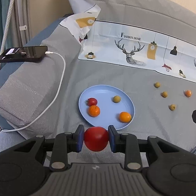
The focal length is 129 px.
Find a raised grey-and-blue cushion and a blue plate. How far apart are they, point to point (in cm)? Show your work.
Raised grey-and-blue cushion: at (19, 92), depth: about 24.5 cm
Blue plate: at (100, 92), depth: about 49.8 cm
Offset across the image: about 18.4 cm
Depth offset = 49.8 - 24.5 = 25.3 cm
Total distance = sqrt(offset across the image^2 + depth offset^2) = sqrt(18.4^2 + 25.3^2) = 31.3 cm
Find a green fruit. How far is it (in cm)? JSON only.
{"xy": [116, 99], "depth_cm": 47.2}
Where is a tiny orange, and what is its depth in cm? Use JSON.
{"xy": [187, 93], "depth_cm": 58.1}
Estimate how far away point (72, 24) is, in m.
0.560
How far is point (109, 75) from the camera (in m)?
0.596
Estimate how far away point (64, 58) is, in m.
0.411
